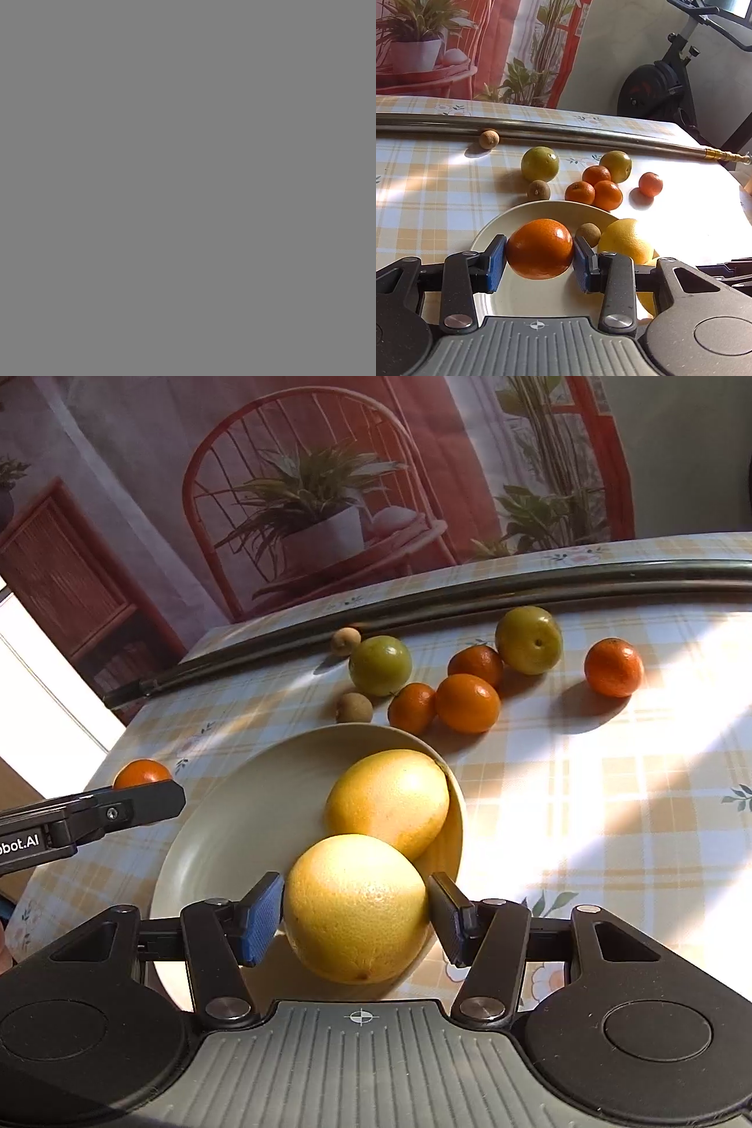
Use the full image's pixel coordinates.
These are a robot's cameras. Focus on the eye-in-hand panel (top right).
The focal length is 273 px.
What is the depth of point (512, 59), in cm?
84.0
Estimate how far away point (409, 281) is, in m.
0.08
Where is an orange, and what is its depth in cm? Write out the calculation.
Position in the image: (539, 248)
Edge pixels: (539, 218), (539, 280)
Span in pixels = 280 - 218 = 62 px
True span ~ 3.2 cm
Depth = focal length * true span / span in pixels = 273 * 3.2 / 62 = 14.1 cm
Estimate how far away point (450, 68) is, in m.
0.67
